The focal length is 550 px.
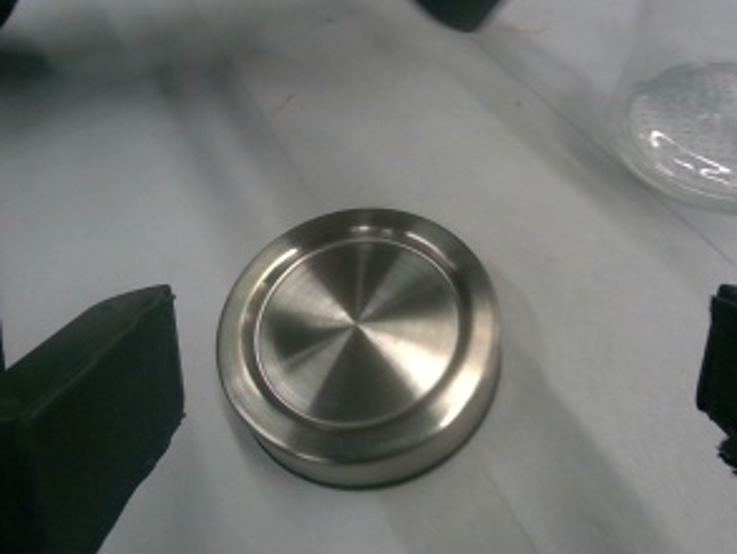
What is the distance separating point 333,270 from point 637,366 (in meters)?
0.08

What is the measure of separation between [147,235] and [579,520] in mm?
158

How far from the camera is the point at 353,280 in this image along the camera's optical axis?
14.5cm

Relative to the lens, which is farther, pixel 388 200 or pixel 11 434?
pixel 388 200

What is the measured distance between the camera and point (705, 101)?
0.609ft

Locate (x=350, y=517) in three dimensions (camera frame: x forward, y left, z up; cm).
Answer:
(13.0, 0.4, -5.7)

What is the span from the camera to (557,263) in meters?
0.16

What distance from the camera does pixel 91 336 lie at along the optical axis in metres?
0.07

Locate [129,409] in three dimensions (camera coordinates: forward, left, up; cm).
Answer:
(7.5, 3.2, -1.8)

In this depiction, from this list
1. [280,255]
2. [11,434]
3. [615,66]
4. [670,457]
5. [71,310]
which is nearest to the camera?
[11,434]

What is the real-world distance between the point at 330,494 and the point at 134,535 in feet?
0.16

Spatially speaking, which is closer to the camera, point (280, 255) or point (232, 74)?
point (280, 255)

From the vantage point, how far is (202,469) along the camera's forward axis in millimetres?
142

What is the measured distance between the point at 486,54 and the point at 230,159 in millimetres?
110

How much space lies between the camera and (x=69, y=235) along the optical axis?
19.6cm

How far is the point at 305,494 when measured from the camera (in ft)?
0.44

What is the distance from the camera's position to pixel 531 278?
15.7 cm
